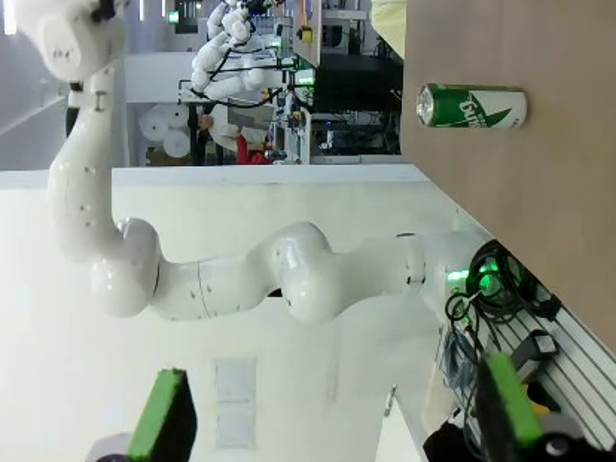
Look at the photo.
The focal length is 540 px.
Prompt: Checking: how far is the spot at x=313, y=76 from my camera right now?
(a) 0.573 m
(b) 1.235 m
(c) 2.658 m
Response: (c)

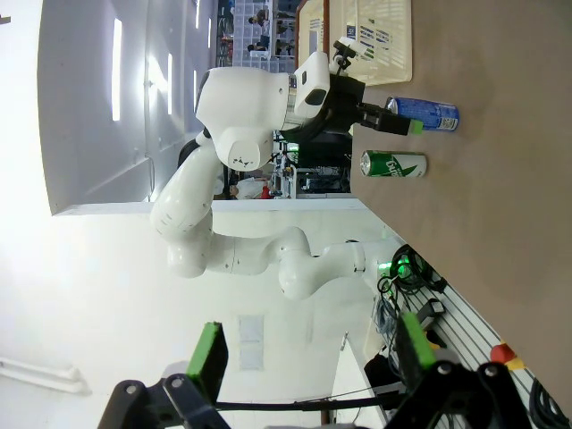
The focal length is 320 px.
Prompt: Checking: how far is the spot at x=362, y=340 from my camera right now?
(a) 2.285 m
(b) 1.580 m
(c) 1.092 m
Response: (a)

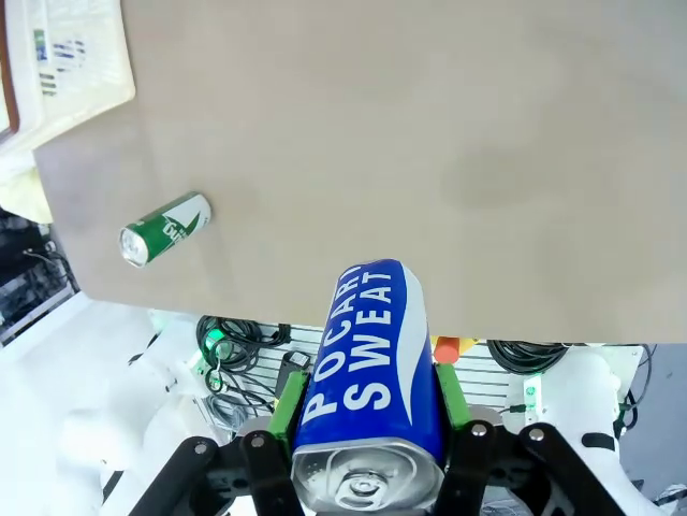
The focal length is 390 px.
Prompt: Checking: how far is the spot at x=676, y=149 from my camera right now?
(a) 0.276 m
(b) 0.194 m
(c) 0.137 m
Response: (a)

